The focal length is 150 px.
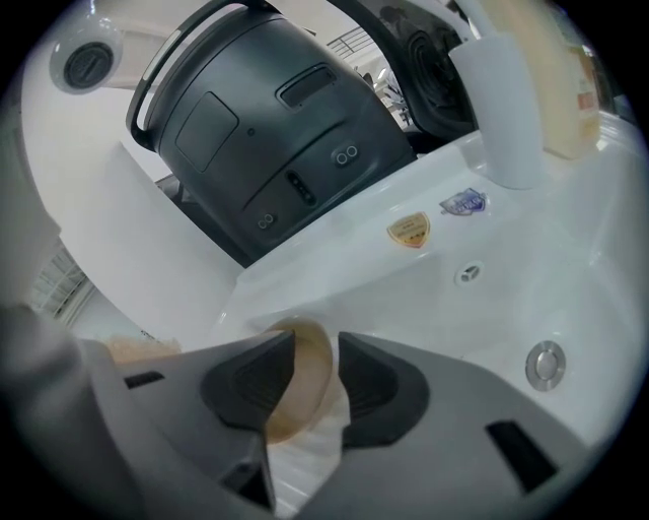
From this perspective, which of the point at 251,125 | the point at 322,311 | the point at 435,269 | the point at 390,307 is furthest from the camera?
the point at 251,125

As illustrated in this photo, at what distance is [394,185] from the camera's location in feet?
0.496

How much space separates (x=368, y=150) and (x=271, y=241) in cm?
31.1

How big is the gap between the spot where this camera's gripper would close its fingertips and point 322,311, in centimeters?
5.4

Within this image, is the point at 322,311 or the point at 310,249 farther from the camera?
the point at 310,249

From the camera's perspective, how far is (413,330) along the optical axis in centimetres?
13.2

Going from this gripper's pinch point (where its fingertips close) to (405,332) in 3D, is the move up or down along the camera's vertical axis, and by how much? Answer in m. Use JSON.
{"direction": "down", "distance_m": 0.020}

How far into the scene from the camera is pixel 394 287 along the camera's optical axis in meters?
0.122

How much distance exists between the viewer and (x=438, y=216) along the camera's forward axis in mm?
112

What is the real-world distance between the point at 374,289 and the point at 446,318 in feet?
0.262

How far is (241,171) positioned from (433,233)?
0.358 metres

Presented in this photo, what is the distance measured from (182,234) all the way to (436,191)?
0.440 metres

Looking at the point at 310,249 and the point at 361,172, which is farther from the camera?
the point at 361,172

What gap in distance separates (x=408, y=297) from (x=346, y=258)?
0.071 meters

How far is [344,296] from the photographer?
0.469ft

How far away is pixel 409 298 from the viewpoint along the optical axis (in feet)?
0.396

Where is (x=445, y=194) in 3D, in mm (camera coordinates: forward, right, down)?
(114, 121, -62)

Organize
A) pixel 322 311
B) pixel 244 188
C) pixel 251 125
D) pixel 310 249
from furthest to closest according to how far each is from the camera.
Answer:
pixel 244 188 → pixel 251 125 → pixel 310 249 → pixel 322 311

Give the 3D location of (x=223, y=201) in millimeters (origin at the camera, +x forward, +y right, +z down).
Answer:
(331, -233, -144)

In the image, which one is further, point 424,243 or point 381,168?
point 381,168

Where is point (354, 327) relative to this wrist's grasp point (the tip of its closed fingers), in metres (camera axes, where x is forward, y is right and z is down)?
(0.046, 0.045, 0.018)

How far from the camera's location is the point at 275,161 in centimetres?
27.6

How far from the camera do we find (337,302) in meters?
0.148

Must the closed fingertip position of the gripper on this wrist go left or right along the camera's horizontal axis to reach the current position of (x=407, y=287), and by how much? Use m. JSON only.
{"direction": "right", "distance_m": 0.082}

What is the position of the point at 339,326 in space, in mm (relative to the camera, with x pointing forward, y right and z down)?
(158, 23, 72)

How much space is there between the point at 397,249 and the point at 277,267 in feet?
0.572

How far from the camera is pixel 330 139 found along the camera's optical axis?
0.253 meters
